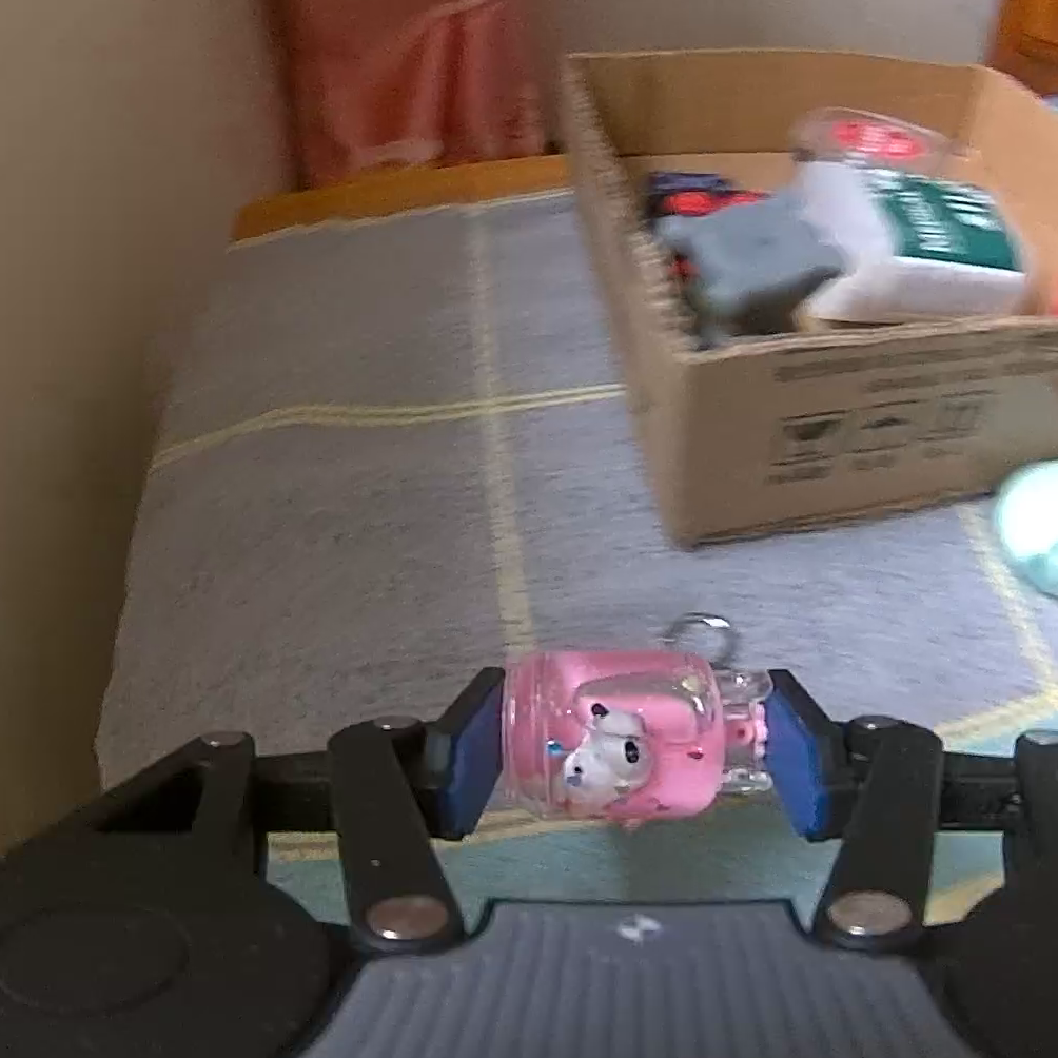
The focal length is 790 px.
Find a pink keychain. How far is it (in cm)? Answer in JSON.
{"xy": [632, 737], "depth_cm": 13.0}
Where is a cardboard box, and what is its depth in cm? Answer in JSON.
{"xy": [779, 432], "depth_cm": 20.8}
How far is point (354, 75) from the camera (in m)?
0.642
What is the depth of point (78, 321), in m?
0.297
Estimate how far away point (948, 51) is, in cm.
101.6
